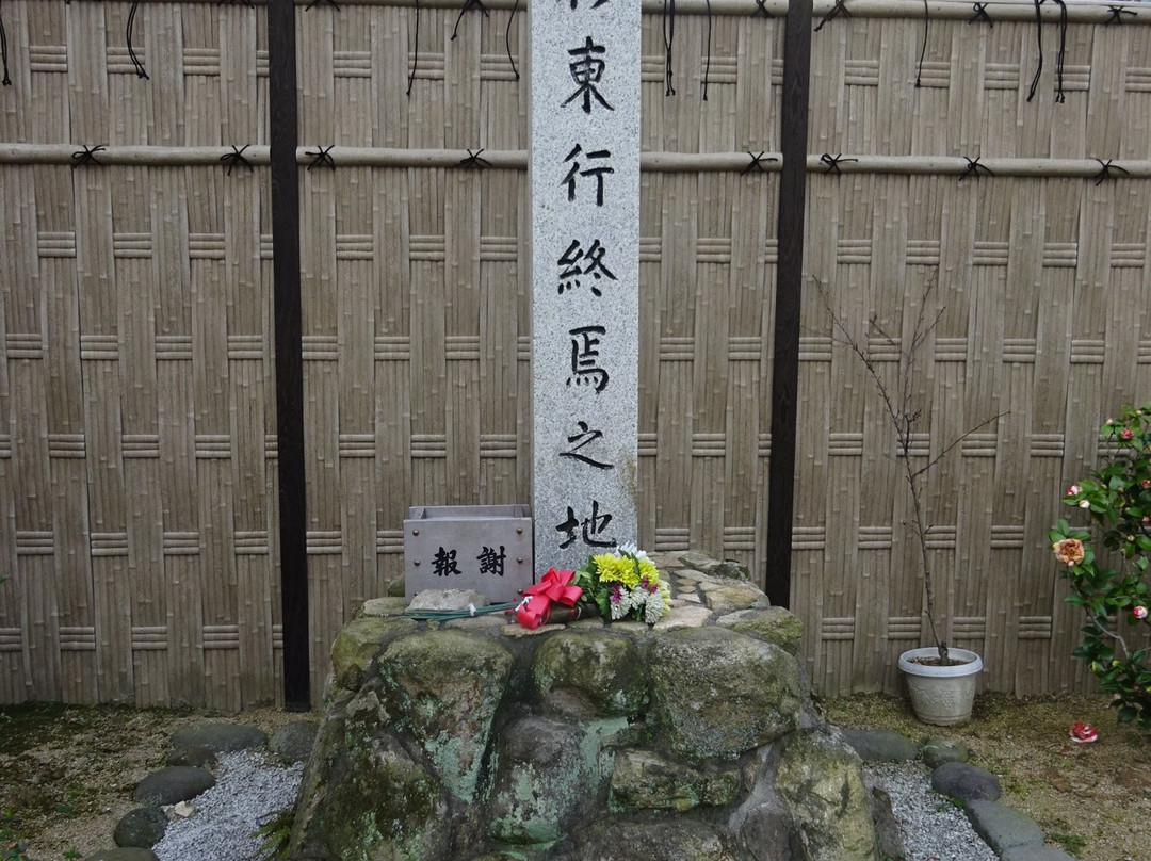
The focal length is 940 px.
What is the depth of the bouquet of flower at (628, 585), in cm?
345.5
